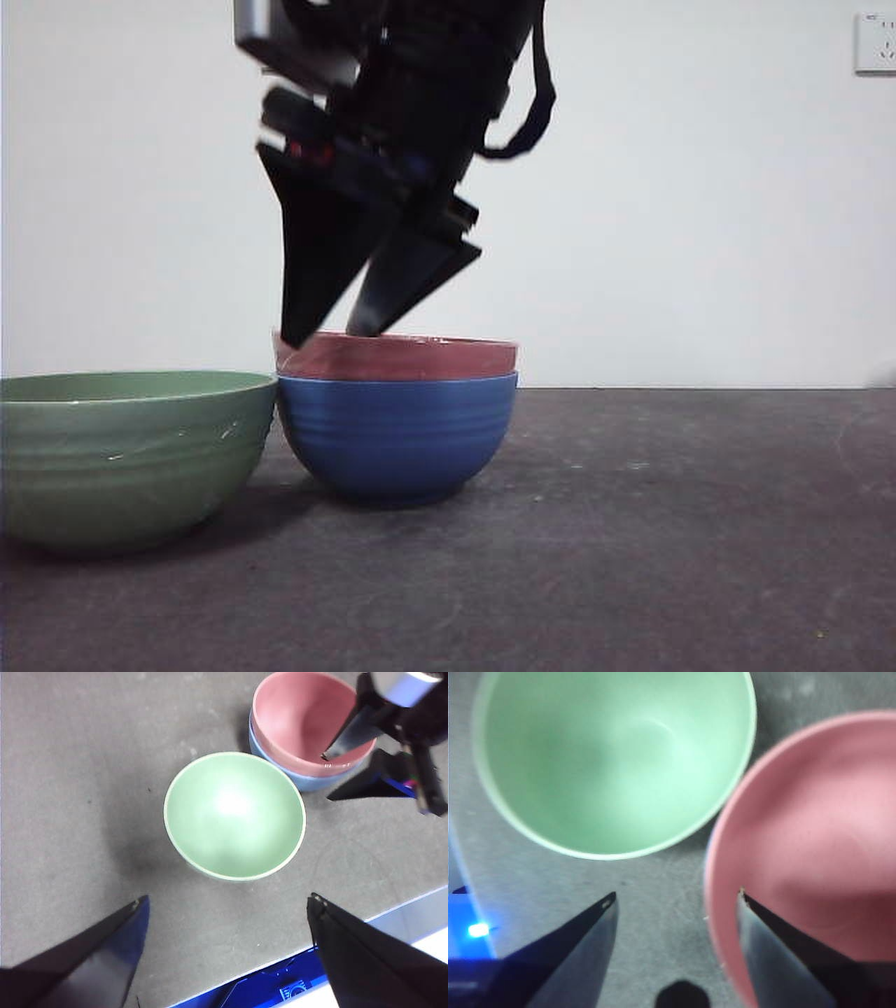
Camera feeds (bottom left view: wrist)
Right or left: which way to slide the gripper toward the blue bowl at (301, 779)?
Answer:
right
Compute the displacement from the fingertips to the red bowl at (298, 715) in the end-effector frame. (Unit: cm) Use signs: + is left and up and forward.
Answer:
-9.5, 8.0, 35.3
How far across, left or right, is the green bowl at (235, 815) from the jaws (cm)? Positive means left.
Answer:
-0.8
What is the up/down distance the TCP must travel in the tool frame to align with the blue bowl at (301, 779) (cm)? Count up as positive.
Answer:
1.0
